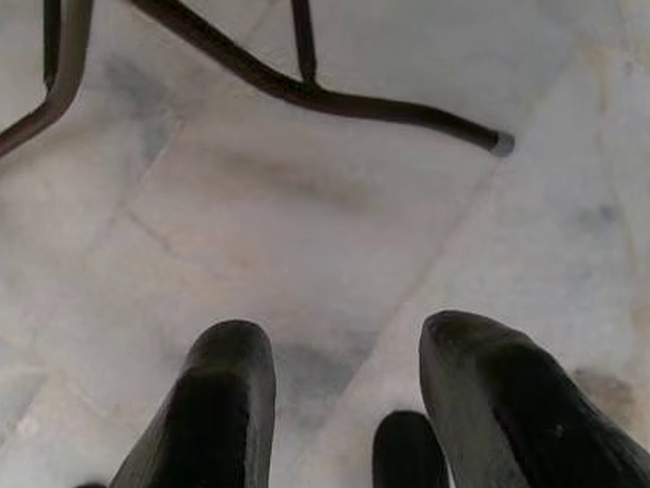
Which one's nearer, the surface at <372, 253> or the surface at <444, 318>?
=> surface at <444, 318>
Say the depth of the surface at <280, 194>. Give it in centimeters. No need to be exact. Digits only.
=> 71
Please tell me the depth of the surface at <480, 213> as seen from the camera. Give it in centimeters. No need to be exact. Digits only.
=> 69
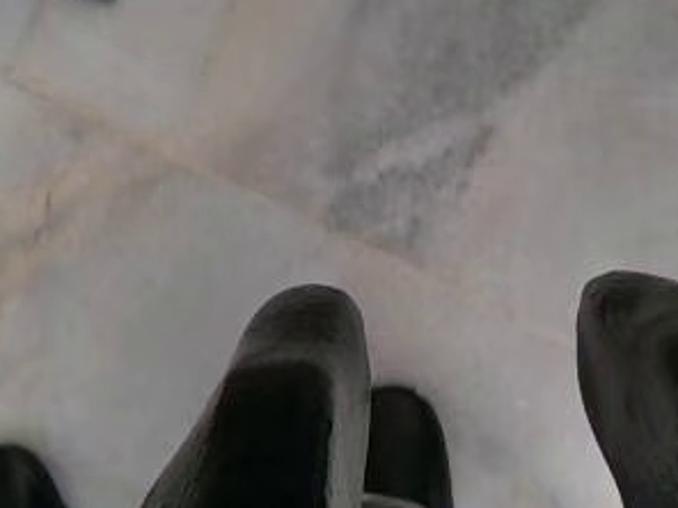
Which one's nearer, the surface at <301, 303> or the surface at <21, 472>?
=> surface at <301, 303>
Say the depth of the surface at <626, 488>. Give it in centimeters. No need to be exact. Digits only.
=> 9
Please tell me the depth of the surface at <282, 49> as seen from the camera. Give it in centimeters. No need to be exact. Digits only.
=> 69
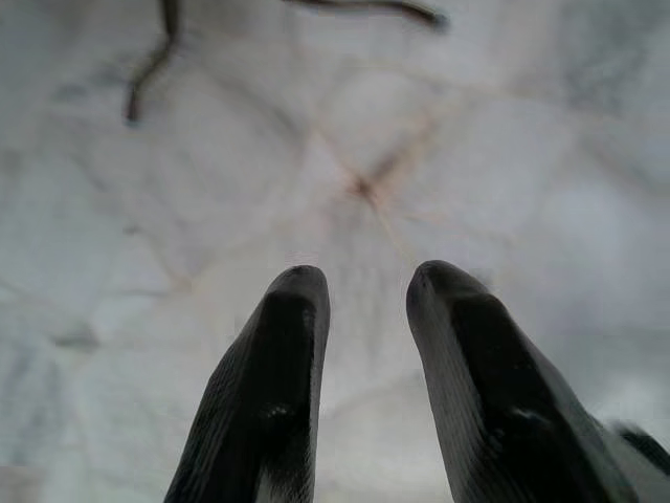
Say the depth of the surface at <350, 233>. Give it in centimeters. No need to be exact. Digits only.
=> 75
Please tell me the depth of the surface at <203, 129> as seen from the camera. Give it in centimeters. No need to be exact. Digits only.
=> 85
